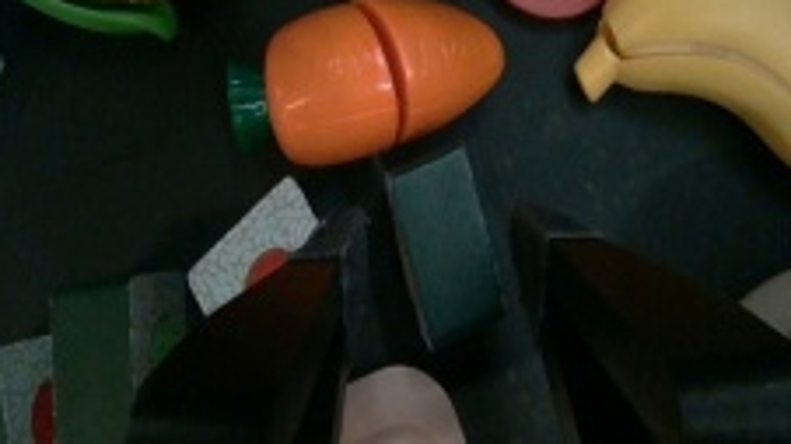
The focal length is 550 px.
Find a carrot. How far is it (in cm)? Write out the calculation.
Location: (376, 75)
Endpoints: (269, 108), (495, 33)
Apparent span = √((495 - 269)² + (108 - 33)²) = 238 px
True span ≈ 6.8 cm
Depth = focal length · true span / apparent span = 550 · 6.8 / 238 = 15.7 cm
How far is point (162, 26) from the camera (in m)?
0.169
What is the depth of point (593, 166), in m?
0.184
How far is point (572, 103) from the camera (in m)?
0.185
